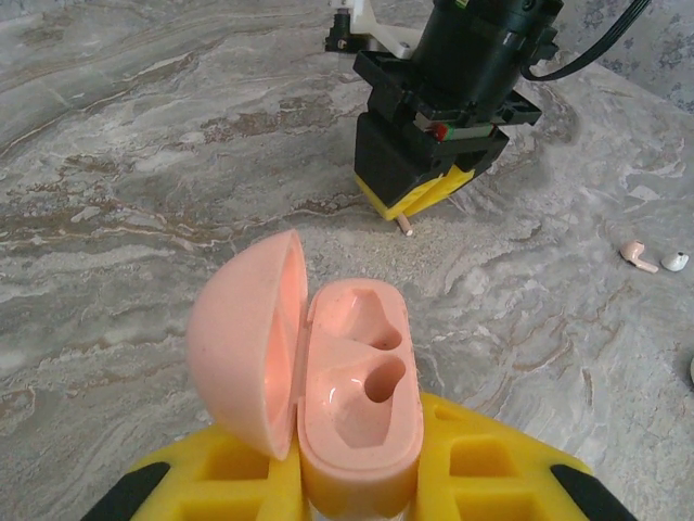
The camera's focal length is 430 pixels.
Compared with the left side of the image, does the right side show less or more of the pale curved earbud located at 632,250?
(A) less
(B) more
B
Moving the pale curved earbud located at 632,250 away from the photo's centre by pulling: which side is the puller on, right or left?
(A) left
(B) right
B
